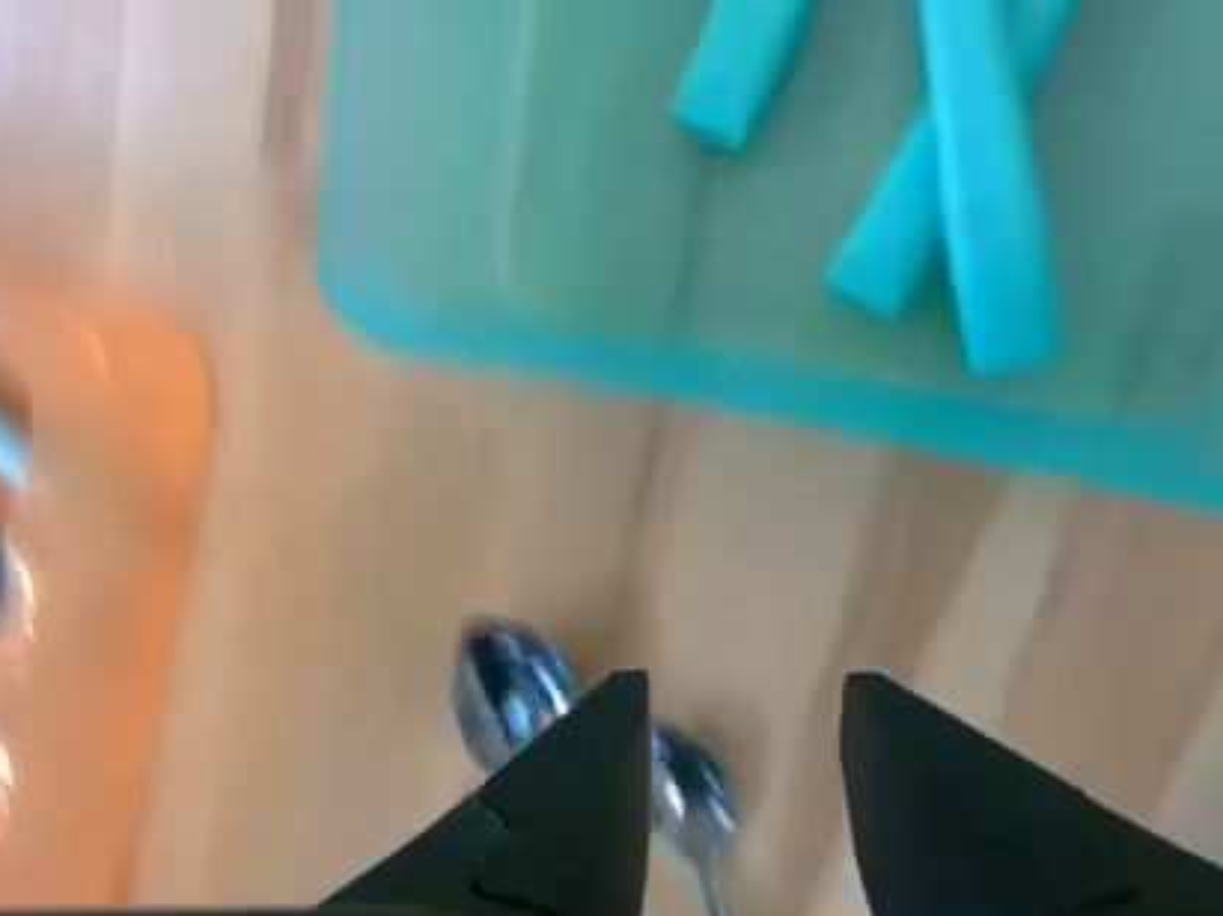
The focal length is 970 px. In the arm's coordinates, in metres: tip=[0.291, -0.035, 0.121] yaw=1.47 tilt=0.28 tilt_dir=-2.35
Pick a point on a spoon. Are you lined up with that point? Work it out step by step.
Spoon: at (516, 685)
Where the gripper would land: (823, 531)
Gap right in the image ≈ -0.075 m
Gap up in the image ≈ -0.040 m
Image right, in the arm's axes = (cos(yaw), sin(yaw)) = (cos(1.47), sin(1.47)) = (0.101, 0.995)
Image up, in the arm's axes = (-sin(yaw), cos(yaw)) = (-0.995, 0.101)
Move = gap right · image right + gap up · image up = -0.075 · (0.101, 0.995) + (-0.040) · (-0.995, 0.101) = (0.032, -0.079) m
New position = tip + move = (0.291, -0.035) + (0.032, -0.079) = (0.323, -0.114) m
Distance to move = √(0.032² + (-0.079)²) = 0.085 m
Lined up (within 0.02 m)? 0.085 ≥ 0.02, so no
